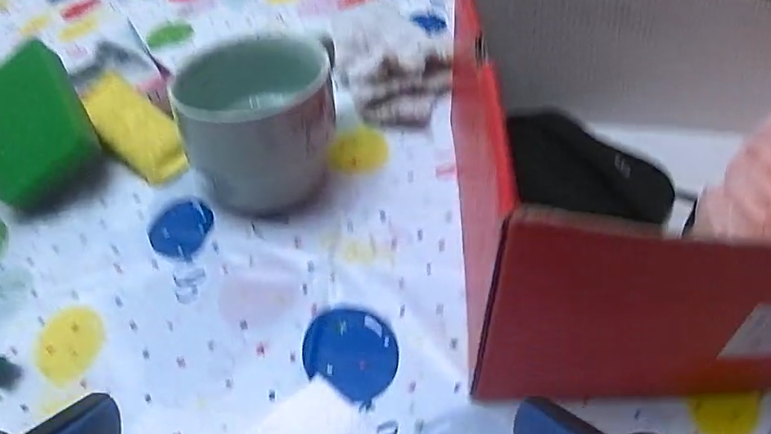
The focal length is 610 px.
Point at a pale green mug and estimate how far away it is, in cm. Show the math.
Location: (256, 135)
Opposite edges: (179, 126), (335, 121)
Span in pixels = √((335 − 179)² + (126 − 121)²) = 156 px
True span ≈ 8.0 cm
Depth = focal length × true span ÷ span in pixels = 610 × 8.0 ÷ 156 = 31.3 cm
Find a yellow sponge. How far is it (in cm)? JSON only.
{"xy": [137, 127], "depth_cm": 36.7}
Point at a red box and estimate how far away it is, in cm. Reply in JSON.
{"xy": [702, 299], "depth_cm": 17.8}
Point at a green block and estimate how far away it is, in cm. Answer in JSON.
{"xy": [31, 131], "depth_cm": 34.5}
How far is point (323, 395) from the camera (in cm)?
25.4
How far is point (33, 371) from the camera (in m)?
0.279
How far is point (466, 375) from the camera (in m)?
0.257
